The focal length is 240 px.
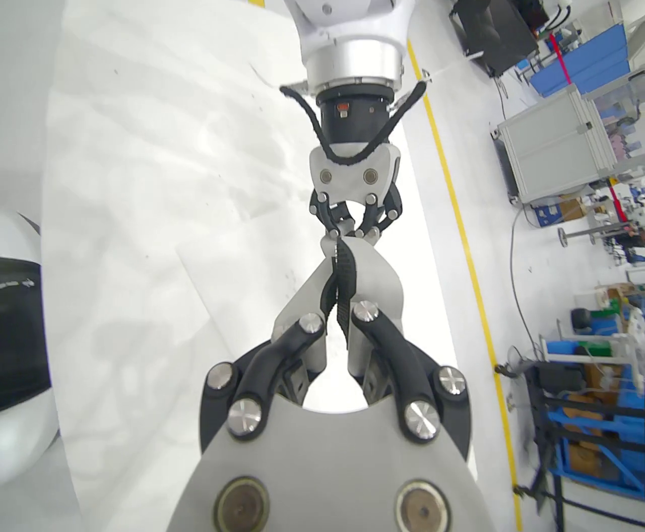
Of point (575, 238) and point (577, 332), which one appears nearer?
point (577, 332)

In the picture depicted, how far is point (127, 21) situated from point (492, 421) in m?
2.600

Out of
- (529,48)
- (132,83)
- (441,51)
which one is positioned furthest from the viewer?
(529,48)

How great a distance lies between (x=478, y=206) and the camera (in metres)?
2.274

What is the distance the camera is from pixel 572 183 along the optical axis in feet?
7.417

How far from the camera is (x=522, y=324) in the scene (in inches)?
90.22

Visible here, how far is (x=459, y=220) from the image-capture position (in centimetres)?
203.6

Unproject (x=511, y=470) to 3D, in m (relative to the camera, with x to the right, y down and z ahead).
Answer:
(1.436, 1.697, 1.757)

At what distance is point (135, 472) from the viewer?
215 millimetres

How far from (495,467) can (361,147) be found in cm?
248.6

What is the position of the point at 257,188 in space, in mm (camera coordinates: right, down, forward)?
(-103, -98, 342)

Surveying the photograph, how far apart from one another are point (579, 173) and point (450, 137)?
1.308m

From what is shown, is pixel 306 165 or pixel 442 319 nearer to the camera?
pixel 306 165

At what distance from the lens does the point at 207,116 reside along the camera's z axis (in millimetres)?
324

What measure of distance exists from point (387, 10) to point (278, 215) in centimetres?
25.1

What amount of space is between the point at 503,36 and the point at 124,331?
4471mm

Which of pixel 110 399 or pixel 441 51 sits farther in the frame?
pixel 441 51

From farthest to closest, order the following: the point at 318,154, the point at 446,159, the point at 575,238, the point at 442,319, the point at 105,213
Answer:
the point at 575,238 > the point at 446,159 > the point at 442,319 > the point at 105,213 > the point at 318,154

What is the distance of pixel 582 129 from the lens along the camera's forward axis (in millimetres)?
2155

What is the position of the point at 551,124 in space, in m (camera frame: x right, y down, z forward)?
(2.310, -1.386, 2.373)

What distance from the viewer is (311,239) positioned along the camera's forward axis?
0.371 m

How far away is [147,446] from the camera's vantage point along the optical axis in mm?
225

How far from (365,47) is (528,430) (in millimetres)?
3042
